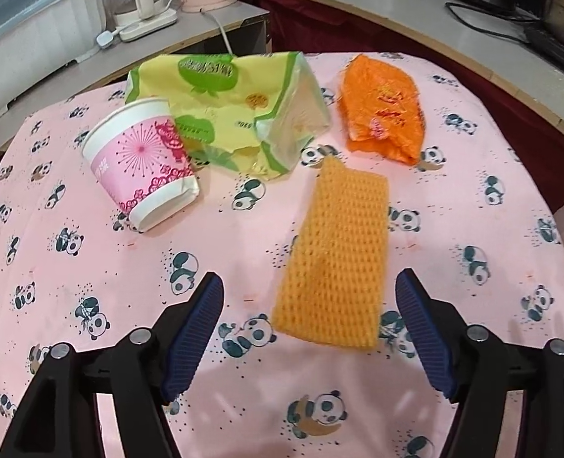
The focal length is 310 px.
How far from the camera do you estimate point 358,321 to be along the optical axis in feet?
0.598

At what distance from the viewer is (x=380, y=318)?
18.7 cm

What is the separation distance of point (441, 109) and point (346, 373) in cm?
28.5

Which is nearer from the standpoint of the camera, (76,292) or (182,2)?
(76,292)

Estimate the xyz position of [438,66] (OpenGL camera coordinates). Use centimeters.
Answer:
(23.4, 24.1, -36.5)

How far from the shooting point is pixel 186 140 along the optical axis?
0.242m

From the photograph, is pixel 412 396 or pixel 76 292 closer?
pixel 412 396

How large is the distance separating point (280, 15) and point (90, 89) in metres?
0.490

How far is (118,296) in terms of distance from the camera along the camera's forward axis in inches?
8.07

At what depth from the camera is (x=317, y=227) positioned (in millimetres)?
195

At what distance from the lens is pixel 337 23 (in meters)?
0.495

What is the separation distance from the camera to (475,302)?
182 mm

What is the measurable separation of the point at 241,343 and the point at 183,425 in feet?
0.231

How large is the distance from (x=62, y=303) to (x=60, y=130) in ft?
0.868

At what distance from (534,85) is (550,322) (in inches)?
13.20

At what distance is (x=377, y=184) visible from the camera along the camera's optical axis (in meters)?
0.217

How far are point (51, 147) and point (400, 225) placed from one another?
42.2 cm

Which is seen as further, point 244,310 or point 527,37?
point 527,37

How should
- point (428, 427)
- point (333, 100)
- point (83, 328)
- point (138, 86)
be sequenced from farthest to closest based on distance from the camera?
point (333, 100) → point (138, 86) → point (83, 328) → point (428, 427)

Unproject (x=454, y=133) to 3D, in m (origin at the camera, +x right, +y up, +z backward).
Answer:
(0.178, 0.095, -0.265)

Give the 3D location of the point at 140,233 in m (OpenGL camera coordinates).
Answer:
(-0.117, -0.006, -0.233)

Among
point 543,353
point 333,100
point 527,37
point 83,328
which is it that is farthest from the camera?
point 527,37

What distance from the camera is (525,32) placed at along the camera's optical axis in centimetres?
32.9
